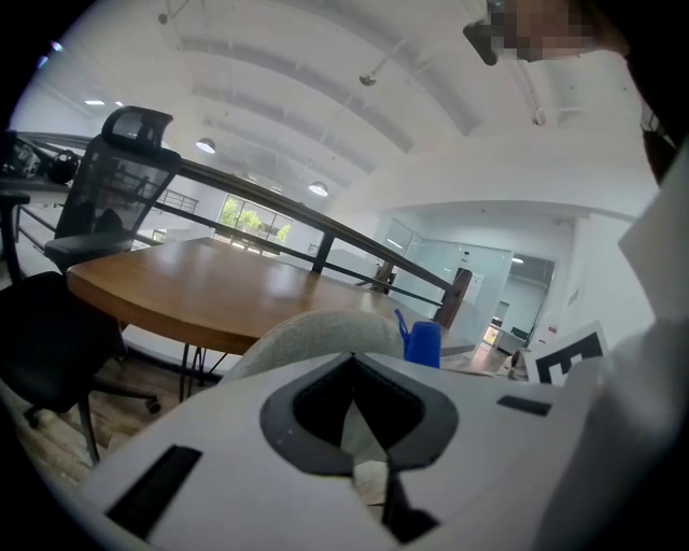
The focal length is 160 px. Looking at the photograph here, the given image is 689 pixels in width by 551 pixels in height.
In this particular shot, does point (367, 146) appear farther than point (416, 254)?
No

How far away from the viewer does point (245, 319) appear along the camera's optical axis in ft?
0.58

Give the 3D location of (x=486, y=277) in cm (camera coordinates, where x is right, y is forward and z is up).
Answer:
(296.0, 286.3, -6.2)

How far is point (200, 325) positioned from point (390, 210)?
11.758 feet

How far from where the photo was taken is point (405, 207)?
2830mm

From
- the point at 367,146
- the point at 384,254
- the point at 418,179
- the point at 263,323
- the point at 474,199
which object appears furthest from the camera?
the point at 367,146

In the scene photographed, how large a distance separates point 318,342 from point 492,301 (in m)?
3.89

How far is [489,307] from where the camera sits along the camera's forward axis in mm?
2661

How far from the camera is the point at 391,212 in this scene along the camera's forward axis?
11.039ft

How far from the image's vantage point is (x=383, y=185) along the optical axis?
11.475 feet

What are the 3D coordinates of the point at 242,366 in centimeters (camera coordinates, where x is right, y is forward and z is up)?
(-8.9, 11.4, -7.9)

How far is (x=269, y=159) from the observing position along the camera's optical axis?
439.6 centimetres

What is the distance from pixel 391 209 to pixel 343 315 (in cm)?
341.6

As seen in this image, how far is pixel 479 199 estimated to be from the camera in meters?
1.59

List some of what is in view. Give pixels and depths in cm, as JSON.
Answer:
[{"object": "cloth", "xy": [423, 342], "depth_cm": 15.4}]

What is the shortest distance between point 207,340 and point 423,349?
0.22 meters

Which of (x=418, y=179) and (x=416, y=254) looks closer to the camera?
(x=418, y=179)

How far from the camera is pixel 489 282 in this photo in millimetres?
2776
